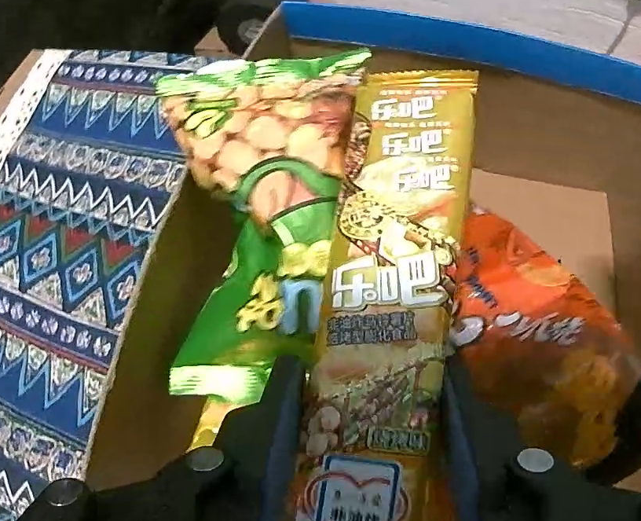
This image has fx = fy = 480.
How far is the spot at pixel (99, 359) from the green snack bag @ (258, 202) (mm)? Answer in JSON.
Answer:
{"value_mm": 187}
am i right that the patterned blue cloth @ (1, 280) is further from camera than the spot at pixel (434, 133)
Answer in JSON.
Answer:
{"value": true}
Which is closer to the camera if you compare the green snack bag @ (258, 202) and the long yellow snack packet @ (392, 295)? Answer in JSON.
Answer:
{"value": "long yellow snack packet"}
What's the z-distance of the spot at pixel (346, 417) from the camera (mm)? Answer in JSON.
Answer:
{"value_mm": 101}
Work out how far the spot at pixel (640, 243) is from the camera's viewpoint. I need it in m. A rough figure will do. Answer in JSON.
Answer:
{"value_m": 0.23}
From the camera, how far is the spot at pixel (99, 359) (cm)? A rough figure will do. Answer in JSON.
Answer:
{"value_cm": 27}
